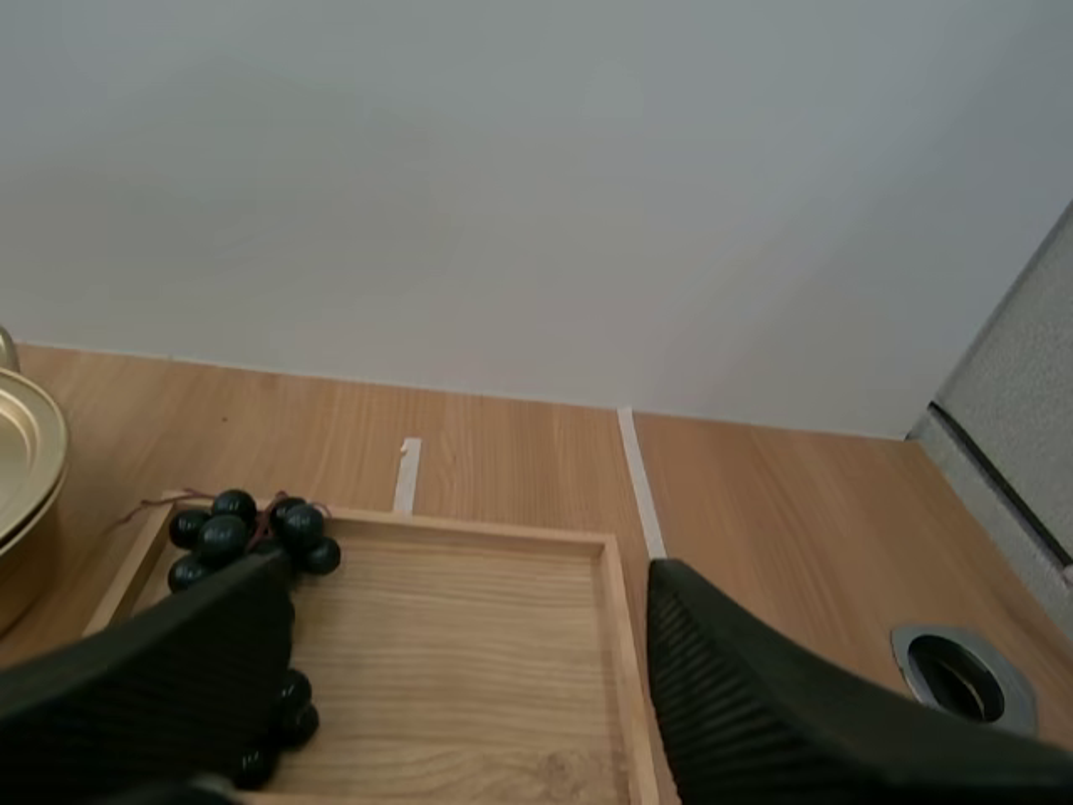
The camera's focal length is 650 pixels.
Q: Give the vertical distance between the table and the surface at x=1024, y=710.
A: Its height is 0.0 cm.
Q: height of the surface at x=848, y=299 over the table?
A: It's 12.4 cm up.
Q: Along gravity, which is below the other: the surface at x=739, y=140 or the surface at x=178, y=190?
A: It's the surface at x=178, y=190.
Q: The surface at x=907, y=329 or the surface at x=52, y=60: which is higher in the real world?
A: It's the surface at x=52, y=60.
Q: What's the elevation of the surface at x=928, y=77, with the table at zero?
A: Its height is 27.4 cm.
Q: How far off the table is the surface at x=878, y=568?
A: It's 0.0 cm up.
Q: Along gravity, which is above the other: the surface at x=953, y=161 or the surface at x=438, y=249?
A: It's the surface at x=953, y=161.
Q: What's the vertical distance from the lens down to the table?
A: The camera is at 32.0 cm.
